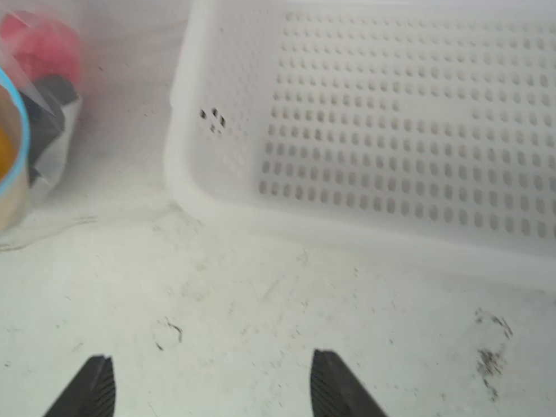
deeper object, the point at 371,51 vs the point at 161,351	The point at 371,51
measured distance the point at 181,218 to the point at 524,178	25.5 centimetres
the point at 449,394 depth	27.9 centimetres
